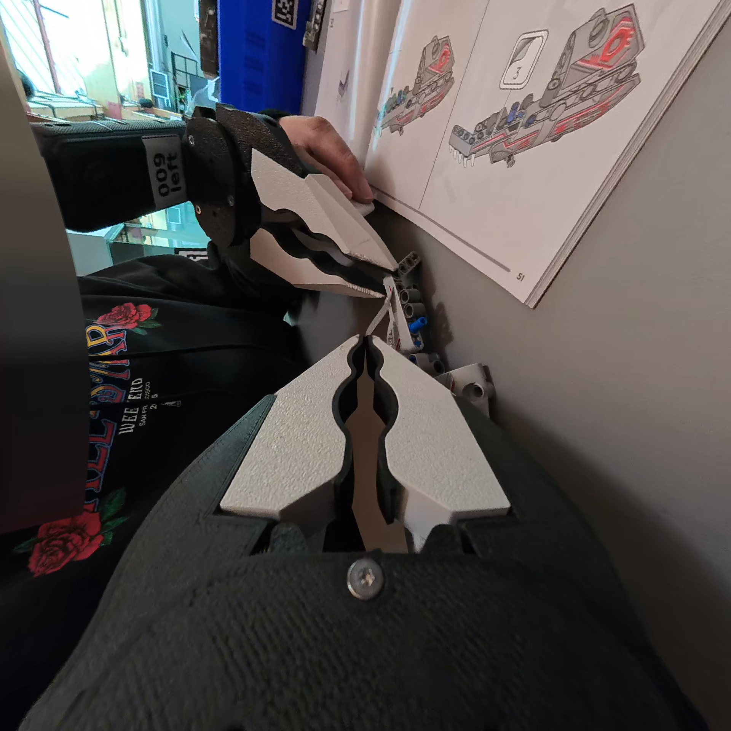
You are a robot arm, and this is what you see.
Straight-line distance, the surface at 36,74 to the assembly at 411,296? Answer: 664 cm.
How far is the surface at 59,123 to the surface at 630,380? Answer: 26 cm.
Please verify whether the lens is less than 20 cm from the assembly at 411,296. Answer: Yes.
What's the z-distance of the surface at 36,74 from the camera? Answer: 385 cm.
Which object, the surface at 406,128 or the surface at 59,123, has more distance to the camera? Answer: The surface at 406,128.
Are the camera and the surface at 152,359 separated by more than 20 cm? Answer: Yes.
